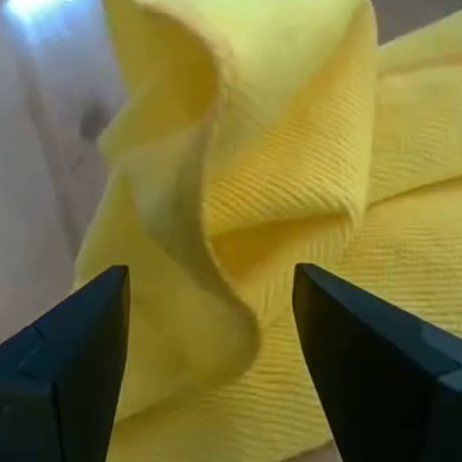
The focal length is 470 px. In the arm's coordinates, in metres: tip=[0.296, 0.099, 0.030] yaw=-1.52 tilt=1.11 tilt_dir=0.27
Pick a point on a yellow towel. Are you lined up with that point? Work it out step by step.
Yellow towel: pixel (405, 161)
Spot straight below the gripper: (249, 334)
Error right in the image ≈ 0.056 m
Error up in the image ≈ 0.052 m
Image right, in the arm's axes = (cos(yaw), sin(yaw)) = (cos(-1.52), sin(-1.52)) = (0.051, -0.999)
Image up, in the arm's axes = (-sin(yaw), cos(yaw)) = (0.999, 0.051)
Move = error right · image right + error up · image up = 0.056 · (0.051, -0.999) + 0.052 · (0.999, 0.051) = (0.055, -0.053) m
Goal = tip + move = (0.296, 0.099) + (0.055, -0.053) = (0.351, 0.046) m
Length of the move = √(0.055² + (-0.053)²) = 0.076 m
Lined up (within 0.02 m)? 0.076 ≥ 0.02, so no
